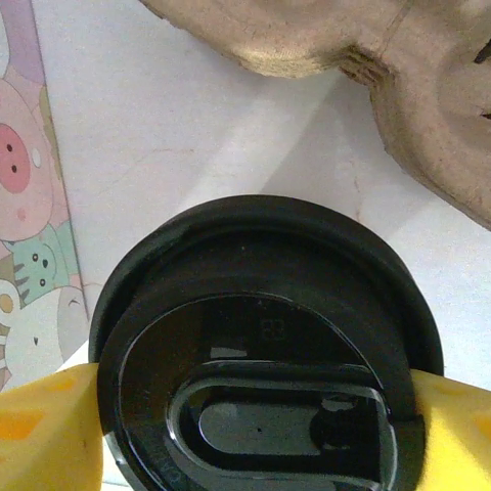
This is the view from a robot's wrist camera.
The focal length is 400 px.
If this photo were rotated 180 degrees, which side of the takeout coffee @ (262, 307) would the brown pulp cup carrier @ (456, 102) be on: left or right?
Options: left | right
left
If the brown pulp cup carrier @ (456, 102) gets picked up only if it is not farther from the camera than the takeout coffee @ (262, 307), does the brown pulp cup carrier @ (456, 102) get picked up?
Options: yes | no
no
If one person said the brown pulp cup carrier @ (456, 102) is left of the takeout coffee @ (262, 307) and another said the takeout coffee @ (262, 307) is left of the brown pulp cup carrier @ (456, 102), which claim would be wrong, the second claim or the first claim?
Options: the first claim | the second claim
the first claim
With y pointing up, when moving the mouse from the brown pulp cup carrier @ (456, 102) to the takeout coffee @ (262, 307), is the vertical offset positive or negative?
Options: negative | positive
negative
